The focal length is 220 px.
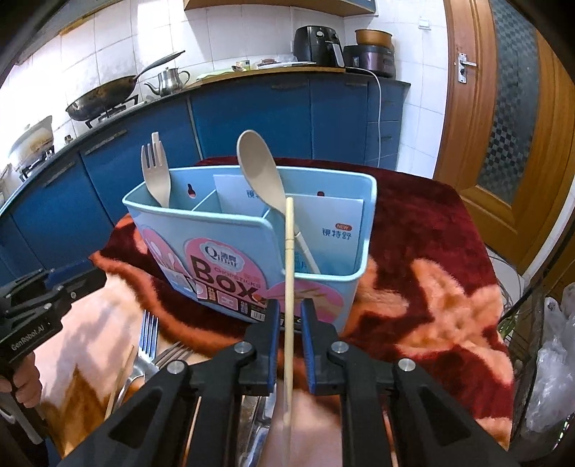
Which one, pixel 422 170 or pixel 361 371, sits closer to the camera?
pixel 361 371

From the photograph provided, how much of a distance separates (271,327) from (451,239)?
0.259 metres

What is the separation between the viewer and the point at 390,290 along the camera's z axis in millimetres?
191

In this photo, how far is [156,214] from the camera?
0.126 meters

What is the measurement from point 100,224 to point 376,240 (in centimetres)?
79.7

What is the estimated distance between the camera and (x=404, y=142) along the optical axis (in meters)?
1.197

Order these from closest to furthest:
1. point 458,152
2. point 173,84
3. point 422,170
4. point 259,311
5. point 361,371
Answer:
point 361,371, point 259,311, point 173,84, point 458,152, point 422,170

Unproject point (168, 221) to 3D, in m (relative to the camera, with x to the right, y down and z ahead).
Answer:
(-0.077, -0.018, 0.125)

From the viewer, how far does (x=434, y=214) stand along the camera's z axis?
26.3 cm

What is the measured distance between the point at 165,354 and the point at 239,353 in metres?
0.128

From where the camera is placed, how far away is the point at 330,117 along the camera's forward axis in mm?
834

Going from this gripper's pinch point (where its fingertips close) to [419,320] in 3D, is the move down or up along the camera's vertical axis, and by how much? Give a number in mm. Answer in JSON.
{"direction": "down", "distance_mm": 31}

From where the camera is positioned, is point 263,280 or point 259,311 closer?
point 263,280

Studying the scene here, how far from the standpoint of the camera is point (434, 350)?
0.142 metres

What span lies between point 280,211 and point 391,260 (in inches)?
5.38

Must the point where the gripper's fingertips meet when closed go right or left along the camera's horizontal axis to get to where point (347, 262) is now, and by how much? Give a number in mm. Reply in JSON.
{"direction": "right", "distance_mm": 47}

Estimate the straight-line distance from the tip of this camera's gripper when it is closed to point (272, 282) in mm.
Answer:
20

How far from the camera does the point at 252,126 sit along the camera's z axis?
68.1cm

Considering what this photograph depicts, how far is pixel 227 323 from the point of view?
0.589 feet

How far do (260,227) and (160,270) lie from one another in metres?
0.207

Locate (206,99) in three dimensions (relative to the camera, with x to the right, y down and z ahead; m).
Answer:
(-0.255, -0.467, 0.534)

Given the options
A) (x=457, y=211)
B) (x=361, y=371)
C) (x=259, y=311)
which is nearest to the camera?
(x=361, y=371)

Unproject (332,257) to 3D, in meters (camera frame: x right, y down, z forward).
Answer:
(0.036, 0.007, 0.178)

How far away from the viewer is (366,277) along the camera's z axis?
0.665 feet

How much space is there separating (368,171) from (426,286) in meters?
0.251

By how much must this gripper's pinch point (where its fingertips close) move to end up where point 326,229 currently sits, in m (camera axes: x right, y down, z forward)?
(0.028, -0.052, 0.035)

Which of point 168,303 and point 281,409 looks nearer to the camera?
point 281,409
